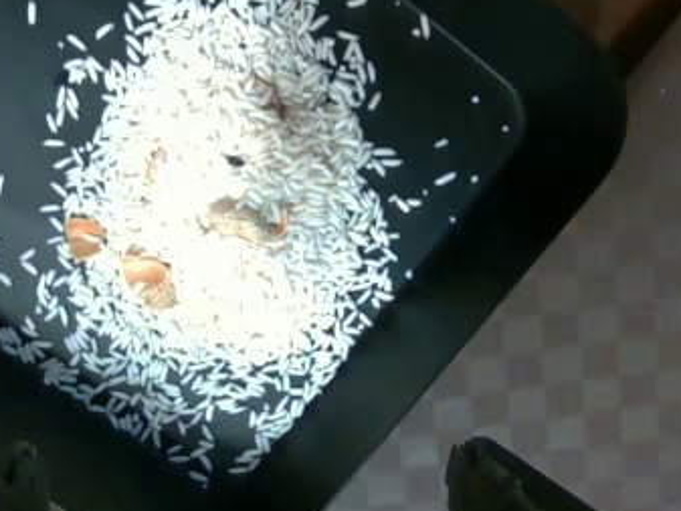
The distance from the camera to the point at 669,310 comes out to 9.1 inches.
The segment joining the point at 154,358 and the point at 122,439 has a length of 1.2 inches.
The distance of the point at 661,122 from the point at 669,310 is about 2.4 inches.
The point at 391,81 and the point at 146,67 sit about 2.9 inches from each other.
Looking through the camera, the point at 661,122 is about 8.6 inches away.
